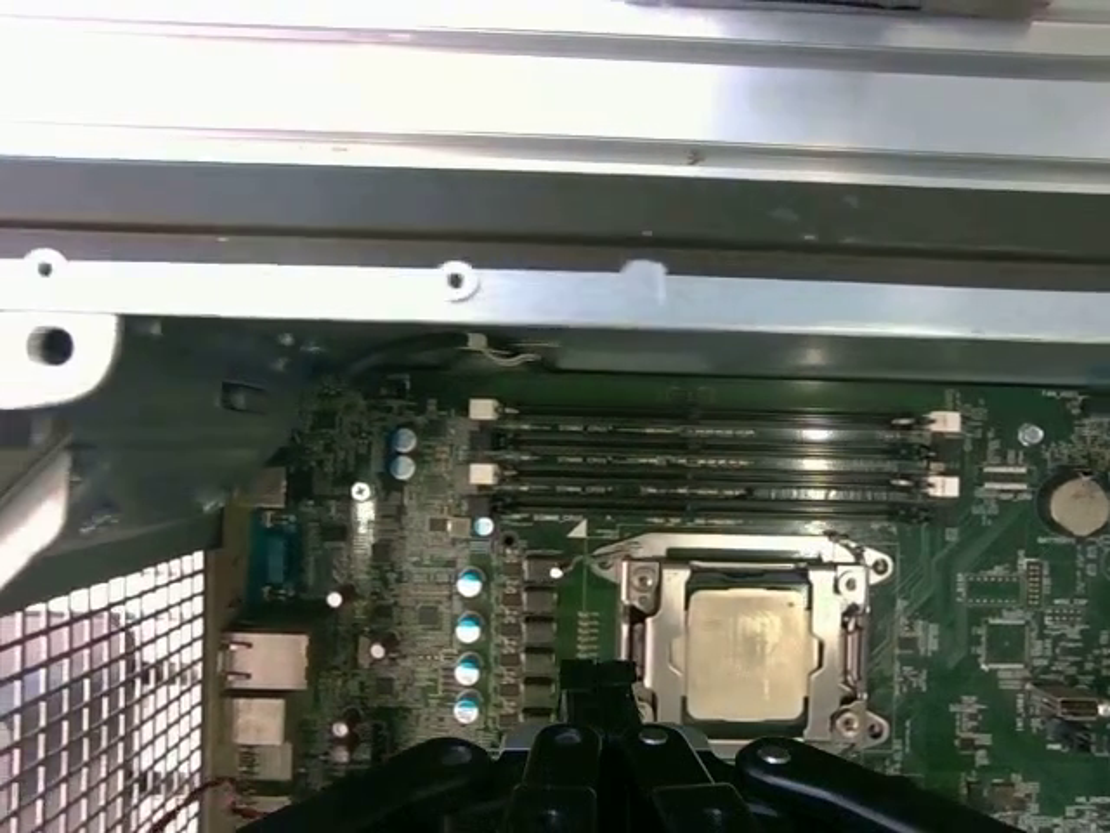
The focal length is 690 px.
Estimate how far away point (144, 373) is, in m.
0.109
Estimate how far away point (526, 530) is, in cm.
23.2
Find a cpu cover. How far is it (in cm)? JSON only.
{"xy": [746, 559], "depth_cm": 22.9}
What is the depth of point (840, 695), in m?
0.227
